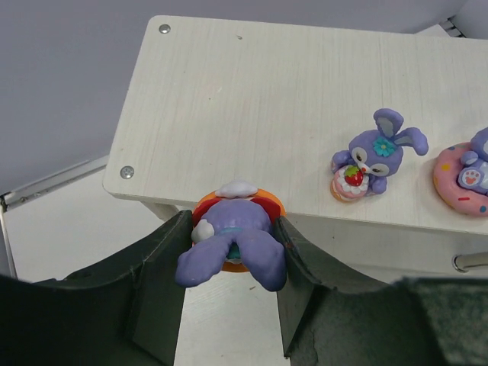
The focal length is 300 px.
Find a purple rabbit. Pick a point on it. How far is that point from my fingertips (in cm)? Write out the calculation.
Where the fingertips would meet: pixel (232, 221), depth ~ 14.9 cm
Purple rabbit: pixel (375, 150), depth ~ 19.8 cm
Forward = object depth - fingertip depth = 19.8 - 14.9 = 4.9 cm
Right of the fingertips ~ 9.3 cm
Down from the fingertips ~ -4.1 cm
Straight-line distance = sqrt(forward**2 + right**2 + down**2) = sqrt(4.9**2 + 9.3**2 + (-4.1)**2) = 11.3 cm
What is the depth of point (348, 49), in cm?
29.3
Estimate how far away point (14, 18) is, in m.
0.353
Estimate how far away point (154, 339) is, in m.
0.089
